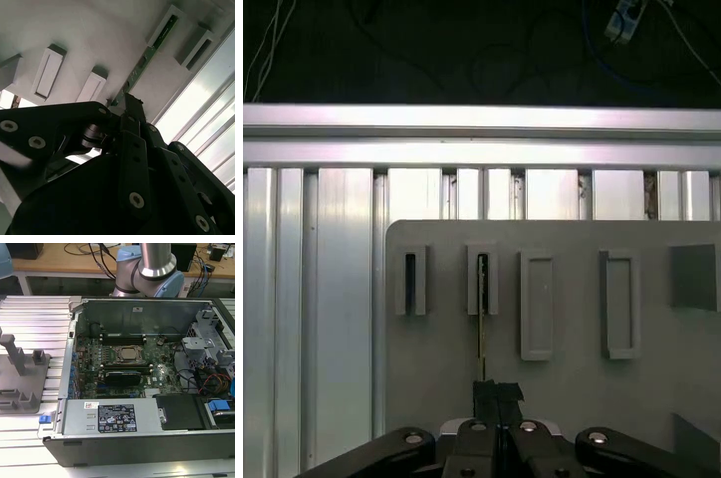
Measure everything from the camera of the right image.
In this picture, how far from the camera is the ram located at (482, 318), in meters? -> Its depth is about 0.198 m.
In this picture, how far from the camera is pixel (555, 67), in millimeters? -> I'd say 1097 mm.
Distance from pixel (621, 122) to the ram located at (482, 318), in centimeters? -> It's about 14.2 cm.
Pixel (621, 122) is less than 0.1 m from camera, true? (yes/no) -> no
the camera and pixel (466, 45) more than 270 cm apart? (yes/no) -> no
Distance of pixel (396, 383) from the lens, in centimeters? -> 21.3 cm.
